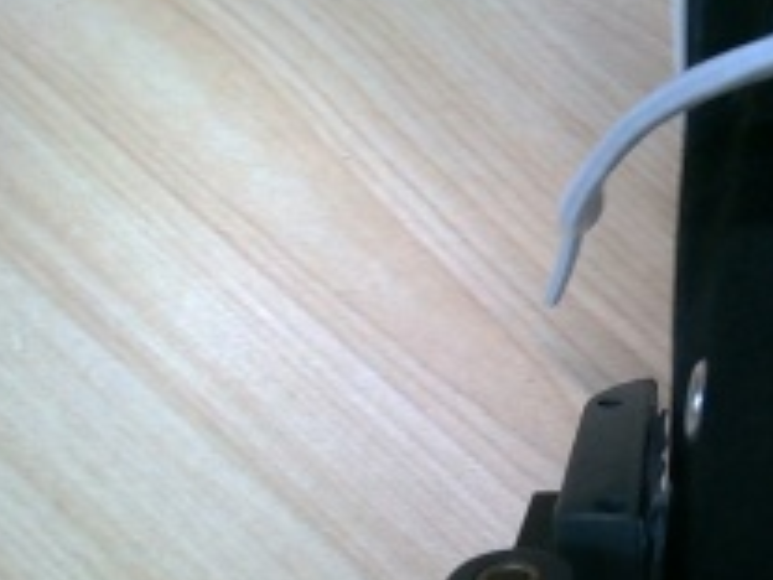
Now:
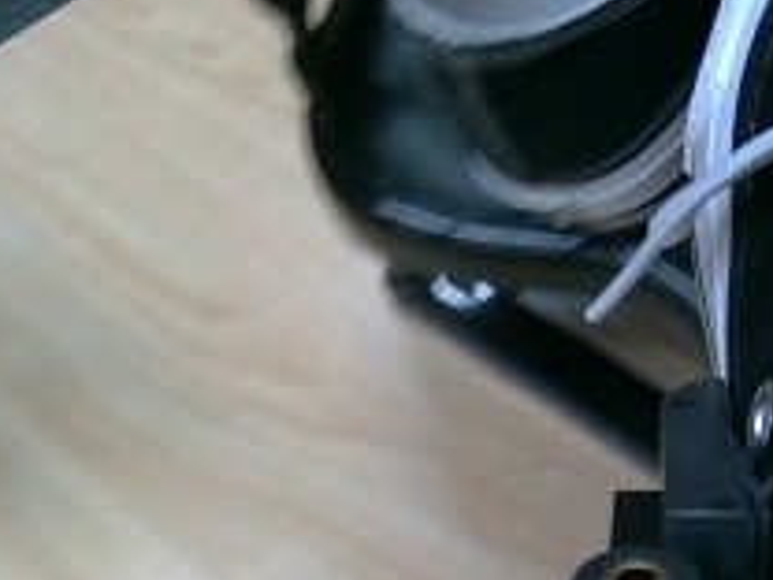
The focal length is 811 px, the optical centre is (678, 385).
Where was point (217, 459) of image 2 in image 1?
out of view
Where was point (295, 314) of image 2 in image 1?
out of view
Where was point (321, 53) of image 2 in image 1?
out of view
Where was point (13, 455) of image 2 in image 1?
out of view
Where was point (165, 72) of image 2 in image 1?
out of view
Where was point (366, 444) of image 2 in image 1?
out of view
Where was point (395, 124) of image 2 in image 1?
out of view
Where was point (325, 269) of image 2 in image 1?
out of view
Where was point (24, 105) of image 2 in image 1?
out of view
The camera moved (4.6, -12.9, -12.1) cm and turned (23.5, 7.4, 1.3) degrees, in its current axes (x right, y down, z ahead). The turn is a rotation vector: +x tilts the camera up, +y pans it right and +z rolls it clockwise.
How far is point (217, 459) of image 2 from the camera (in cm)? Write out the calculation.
Match in image 1: out of view, so can't triangulate
Depth by eye ≈ 31.1 cm
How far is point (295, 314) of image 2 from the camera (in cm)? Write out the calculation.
Match in image 1: out of view, so can't triangulate
Depth by eye ≈ 34.1 cm
